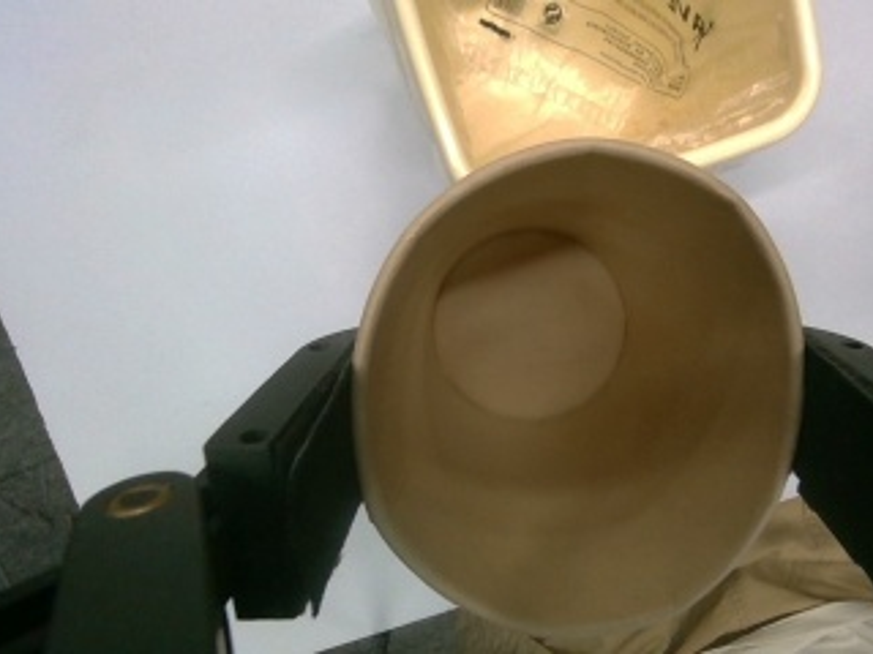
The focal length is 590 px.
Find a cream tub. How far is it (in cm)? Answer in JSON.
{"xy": [612, 69], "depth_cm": 34.9}
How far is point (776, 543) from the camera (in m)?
0.514
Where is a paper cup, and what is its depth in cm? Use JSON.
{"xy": [576, 396], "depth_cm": 16.2}
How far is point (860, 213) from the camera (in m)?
0.408
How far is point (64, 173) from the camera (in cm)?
33.3
